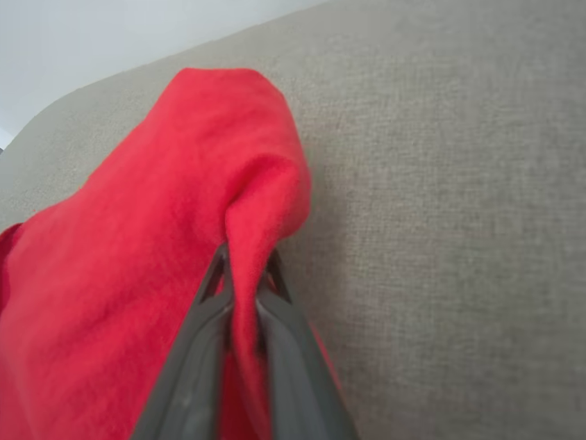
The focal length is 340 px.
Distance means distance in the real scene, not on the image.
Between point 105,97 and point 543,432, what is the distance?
457mm

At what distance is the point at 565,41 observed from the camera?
0.528 feet

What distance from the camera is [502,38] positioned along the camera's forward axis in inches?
6.95

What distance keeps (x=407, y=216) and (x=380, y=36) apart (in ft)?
0.443

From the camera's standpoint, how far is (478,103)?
0.157 m

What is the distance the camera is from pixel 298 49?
0.249 metres

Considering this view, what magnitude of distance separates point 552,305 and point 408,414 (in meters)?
0.055

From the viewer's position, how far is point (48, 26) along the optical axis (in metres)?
0.567

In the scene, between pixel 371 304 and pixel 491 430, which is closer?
pixel 491 430

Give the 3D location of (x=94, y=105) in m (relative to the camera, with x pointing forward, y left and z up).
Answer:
(0.390, 0.238, 0.138)

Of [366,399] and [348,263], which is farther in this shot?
[348,263]

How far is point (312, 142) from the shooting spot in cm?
18.3

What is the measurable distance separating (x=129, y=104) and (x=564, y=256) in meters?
0.352

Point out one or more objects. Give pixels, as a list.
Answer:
- cloth (126, 258)

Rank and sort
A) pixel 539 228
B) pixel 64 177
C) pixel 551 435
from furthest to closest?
pixel 64 177 → pixel 539 228 → pixel 551 435

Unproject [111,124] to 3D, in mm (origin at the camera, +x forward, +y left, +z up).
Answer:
(321, 178, 93)

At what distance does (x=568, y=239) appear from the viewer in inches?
4.53

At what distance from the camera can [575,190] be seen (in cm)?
12.2
